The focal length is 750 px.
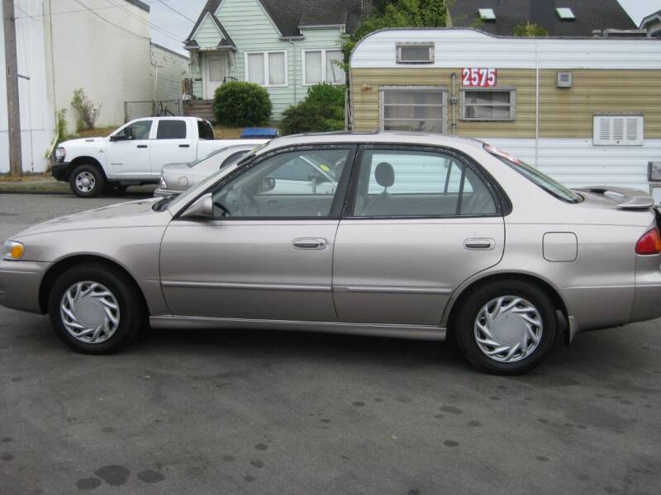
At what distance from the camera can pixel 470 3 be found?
90.9 ft

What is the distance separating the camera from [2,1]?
21.2m

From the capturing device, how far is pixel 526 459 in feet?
12.3

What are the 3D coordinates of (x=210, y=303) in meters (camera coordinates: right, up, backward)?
(-0.82, -0.38, -5.14)

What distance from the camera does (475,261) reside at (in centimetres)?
482

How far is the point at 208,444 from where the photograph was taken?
389cm

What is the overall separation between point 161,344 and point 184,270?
810 mm

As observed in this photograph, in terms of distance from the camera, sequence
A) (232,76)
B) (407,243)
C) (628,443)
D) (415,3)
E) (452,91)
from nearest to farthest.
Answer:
(628,443), (407,243), (452,91), (415,3), (232,76)

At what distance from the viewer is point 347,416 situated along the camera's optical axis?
4.29 meters

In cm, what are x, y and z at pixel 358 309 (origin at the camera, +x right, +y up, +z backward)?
(18, -41, -498)

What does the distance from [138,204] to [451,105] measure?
21.6 feet

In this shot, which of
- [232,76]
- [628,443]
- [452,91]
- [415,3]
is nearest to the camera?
[628,443]

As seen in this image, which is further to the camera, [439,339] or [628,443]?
[439,339]

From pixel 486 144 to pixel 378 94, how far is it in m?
6.08

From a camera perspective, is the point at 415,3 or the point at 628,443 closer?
the point at 628,443

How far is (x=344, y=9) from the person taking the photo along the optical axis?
30.2 meters

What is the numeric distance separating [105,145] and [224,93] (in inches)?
452

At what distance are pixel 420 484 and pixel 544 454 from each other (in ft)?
2.45

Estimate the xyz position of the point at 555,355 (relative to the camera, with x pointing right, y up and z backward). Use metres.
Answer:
(1.66, -0.80, -5.54)

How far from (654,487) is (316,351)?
8.58 feet

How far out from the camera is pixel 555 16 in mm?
27000

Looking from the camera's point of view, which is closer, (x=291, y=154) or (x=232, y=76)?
(x=291, y=154)

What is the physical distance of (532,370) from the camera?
5.04 meters
